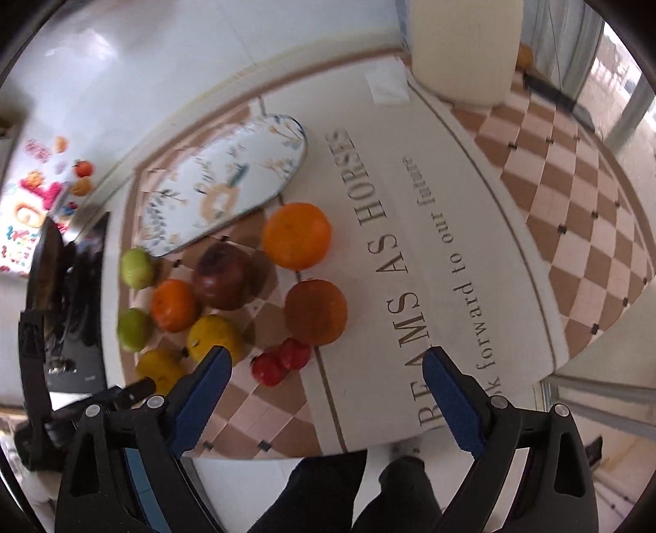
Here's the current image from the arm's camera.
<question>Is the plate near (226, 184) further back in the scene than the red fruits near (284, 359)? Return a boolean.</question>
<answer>true</answer>
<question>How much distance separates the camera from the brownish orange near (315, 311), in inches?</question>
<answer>7.8 inches</answer>
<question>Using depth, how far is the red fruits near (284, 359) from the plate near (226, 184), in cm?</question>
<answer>23.5 centimetres</answer>
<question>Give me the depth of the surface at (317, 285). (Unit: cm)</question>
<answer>19.8 centimetres</answer>
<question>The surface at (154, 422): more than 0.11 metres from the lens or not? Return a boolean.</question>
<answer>false</answer>
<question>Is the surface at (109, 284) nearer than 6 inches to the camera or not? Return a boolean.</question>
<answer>false</answer>
